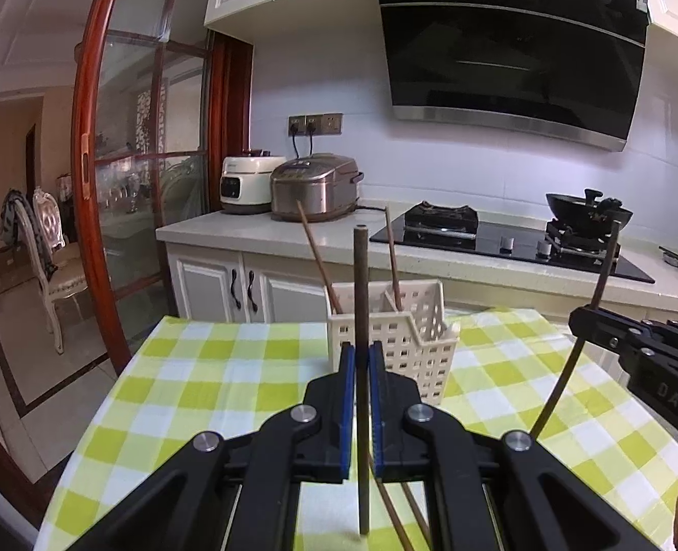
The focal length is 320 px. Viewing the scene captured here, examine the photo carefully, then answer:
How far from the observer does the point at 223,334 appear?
537mm

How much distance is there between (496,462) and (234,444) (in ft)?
0.216

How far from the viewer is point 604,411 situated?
30.4 cm

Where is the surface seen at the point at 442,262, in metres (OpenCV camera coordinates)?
(0.221, -0.029, 0.650)

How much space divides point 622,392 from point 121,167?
5.012 ft

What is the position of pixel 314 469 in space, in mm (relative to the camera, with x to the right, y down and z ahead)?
(-6, 44, 62)

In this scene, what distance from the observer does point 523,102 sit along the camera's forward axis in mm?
803

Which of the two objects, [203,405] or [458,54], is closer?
[203,405]

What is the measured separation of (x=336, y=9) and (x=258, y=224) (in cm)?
87.0

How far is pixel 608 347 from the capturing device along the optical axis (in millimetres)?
119

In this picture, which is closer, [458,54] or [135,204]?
[458,54]

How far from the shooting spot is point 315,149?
1.296 m

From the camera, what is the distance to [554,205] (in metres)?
0.759

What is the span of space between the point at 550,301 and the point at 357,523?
612 millimetres

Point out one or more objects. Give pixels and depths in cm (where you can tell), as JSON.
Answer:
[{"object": "green-and-white checked cloth", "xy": [209, 373], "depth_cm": 43.3}, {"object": "white perforated utensil basket", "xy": [414, 353], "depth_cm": 33.4}, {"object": "wok", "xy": [589, 208], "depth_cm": 63.1}, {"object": "chair", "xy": [51, 244]}, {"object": "gas hob", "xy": [507, 240], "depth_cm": 68.3}, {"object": "counter", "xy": [261, 229], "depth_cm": 91.4}]

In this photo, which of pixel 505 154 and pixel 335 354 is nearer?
pixel 335 354

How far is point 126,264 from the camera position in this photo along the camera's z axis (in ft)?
3.389

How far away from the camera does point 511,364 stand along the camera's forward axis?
0.447 metres
